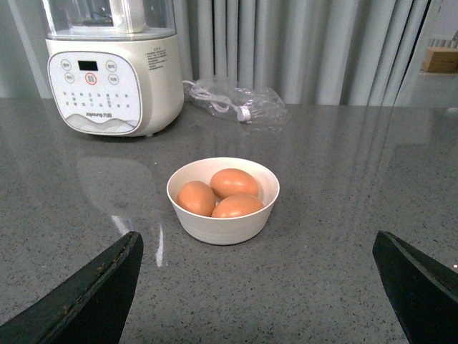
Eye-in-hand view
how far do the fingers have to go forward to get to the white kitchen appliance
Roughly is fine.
In the pointing direction, the distance still to close between the jaws and the white kitchen appliance is 37 cm.
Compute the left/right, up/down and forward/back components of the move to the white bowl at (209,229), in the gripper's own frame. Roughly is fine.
The TCP reaches the white bowl at (209,229) after a tool-frame translation of 3 cm left, 11 cm down and 13 cm forward.
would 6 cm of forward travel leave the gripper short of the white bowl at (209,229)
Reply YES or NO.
YES
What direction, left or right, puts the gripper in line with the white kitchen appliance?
With respect to the fingers, the white kitchen appliance is located on the left.
